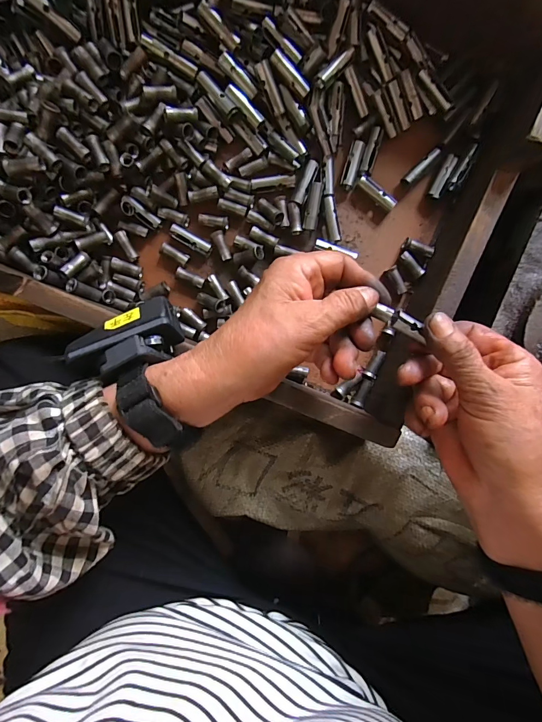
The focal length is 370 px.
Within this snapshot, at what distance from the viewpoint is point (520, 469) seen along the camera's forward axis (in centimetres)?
20.4

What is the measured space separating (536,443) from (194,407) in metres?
0.193

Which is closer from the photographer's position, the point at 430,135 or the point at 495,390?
the point at 495,390

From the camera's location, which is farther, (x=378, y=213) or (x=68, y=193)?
(x=378, y=213)

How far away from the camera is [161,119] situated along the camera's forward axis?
29.0 cm

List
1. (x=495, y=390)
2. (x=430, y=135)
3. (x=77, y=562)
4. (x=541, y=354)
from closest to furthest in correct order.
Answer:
1. (x=495, y=390)
2. (x=77, y=562)
3. (x=541, y=354)
4. (x=430, y=135)

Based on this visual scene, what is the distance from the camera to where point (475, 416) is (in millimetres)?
216

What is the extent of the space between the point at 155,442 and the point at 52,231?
7.44 inches

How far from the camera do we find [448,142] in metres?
0.313

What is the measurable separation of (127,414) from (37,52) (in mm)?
301

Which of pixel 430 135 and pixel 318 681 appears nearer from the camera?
pixel 318 681

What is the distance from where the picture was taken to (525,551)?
0.216m

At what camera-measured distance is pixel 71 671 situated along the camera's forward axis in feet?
0.765

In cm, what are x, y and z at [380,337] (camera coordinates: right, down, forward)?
(9.7, -2.1, 33.1)

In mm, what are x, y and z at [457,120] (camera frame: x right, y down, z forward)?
(154, -199, 310)

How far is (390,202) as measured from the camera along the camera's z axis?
0.313 metres

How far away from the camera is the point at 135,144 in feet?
0.960

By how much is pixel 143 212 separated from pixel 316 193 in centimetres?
14.4

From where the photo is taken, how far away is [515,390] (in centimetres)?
21.7

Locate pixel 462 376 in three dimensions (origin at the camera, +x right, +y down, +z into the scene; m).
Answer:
(0.114, 0.009, 0.222)

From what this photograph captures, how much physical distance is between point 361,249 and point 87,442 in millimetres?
261

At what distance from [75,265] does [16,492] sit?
16.8cm

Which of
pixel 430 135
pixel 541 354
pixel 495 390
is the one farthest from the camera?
pixel 430 135
